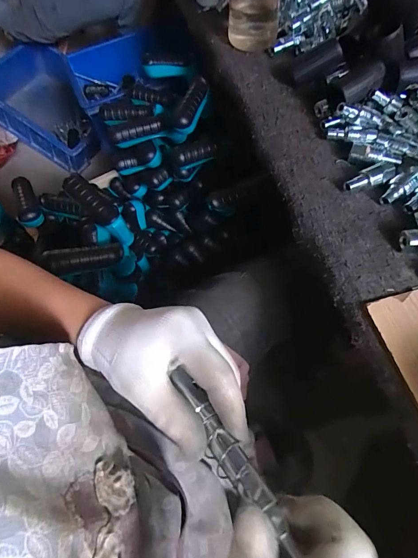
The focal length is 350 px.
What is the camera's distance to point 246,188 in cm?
49.5

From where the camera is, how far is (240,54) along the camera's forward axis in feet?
1.537

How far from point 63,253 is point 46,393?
27.0cm

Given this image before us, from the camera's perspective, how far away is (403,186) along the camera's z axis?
34.5cm

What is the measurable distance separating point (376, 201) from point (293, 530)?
0.950ft

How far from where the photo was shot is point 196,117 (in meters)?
0.520

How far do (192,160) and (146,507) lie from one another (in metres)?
0.442

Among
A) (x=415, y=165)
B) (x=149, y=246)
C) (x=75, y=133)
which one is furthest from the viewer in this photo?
(x=75, y=133)

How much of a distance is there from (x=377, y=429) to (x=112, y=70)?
1.184m

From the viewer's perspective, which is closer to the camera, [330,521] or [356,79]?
[330,521]

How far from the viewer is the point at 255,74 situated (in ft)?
1.470

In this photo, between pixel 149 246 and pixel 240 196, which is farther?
pixel 149 246

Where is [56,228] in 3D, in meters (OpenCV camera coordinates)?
(-0.300, -0.102, 0.676)

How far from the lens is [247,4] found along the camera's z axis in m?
0.440

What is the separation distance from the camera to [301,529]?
204mm

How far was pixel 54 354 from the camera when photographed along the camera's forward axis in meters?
0.238

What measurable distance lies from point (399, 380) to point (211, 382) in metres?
0.158

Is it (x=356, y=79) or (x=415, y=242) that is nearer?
(x=415, y=242)

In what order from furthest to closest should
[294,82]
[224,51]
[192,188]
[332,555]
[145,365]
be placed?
1. [192,188]
2. [224,51]
3. [294,82]
4. [145,365]
5. [332,555]

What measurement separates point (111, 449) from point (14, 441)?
7.0 centimetres

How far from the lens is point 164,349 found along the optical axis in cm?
24.3

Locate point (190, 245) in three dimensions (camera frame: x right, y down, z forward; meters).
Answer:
(-0.035, -0.068, 0.665)

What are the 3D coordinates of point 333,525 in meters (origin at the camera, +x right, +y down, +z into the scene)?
(0.063, 0.123, 0.194)
